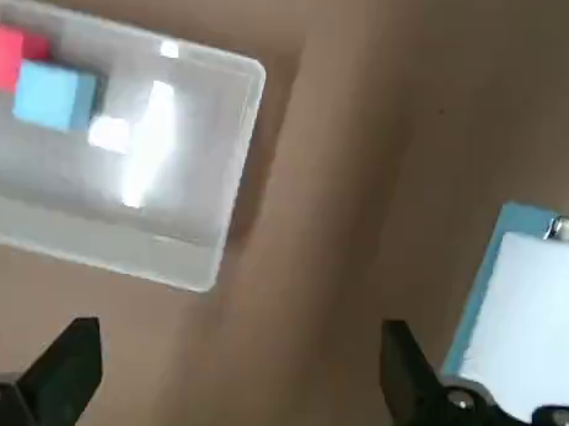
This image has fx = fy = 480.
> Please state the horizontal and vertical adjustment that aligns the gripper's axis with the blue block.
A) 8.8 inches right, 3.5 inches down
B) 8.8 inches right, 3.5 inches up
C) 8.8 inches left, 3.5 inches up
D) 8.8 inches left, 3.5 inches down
C
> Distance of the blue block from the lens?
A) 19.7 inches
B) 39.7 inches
A
